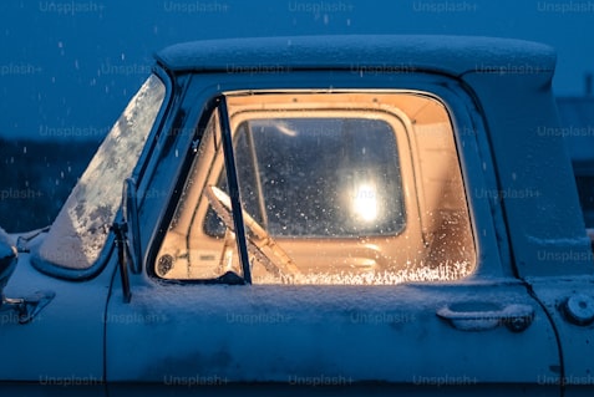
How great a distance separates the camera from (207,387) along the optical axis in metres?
2.15

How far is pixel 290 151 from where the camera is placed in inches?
121

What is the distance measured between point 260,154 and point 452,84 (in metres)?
0.83

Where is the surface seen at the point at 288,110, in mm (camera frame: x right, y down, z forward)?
(-29, -299, 2965)

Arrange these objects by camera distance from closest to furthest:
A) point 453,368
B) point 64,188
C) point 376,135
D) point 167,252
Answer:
1. point 453,368
2. point 167,252
3. point 376,135
4. point 64,188

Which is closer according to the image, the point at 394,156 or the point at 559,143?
the point at 559,143

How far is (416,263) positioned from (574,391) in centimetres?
101

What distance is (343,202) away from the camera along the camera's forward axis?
322cm

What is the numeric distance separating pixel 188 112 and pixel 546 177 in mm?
1007

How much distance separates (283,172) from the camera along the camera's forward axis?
10.1 ft

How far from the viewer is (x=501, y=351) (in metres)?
2.13

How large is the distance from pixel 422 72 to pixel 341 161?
73 cm

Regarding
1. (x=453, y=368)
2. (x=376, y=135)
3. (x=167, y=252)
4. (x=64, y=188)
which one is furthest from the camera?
(x=64, y=188)

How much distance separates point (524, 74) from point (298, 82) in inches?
25.2

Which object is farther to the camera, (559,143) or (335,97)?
(335,97)

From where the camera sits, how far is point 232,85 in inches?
96.4

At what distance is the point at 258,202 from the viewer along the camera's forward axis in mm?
3132

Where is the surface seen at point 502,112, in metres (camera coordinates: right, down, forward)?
(0.57, -0.24, 2.42)

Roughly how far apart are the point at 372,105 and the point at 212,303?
1.09 meters

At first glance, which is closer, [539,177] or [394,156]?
[539,177]

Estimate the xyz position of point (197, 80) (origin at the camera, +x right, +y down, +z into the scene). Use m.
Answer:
(-0.28, -0.33, 2.44)

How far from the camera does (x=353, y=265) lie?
3261mm

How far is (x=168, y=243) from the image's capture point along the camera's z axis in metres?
2.56
